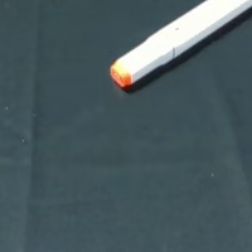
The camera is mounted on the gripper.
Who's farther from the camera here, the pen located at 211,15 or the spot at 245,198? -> the pen located at 211,15
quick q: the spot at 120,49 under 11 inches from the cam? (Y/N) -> N
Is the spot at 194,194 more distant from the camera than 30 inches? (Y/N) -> N
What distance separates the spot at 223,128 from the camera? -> 16.5 inches
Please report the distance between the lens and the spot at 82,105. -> 17.0 inches
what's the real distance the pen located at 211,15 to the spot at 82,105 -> 3.7 inches
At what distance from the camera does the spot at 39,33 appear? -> 18.2 inches
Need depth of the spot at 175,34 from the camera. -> 17.4 inches
